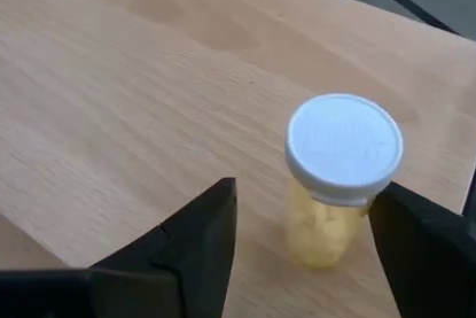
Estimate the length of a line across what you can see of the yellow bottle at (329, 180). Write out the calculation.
Actual size ≈ 2.2 cm
Endpoints: (291, 180), (389, 180)
Size in the image = 389 - 291 = 98 px
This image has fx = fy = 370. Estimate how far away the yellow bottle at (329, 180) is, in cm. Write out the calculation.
Distance from the camera = focal length * actual size / size in the image = 370 * 2.2 / 98 = 8.3 cm
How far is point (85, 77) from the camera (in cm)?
17.8
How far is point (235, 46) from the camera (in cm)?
19.3
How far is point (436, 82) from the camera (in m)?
0.179
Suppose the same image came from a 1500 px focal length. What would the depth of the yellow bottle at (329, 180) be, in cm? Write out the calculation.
Distance from the camera = focal length * actual size / size in the image = 1500 * 2.2 / 98 = 33.7 cm
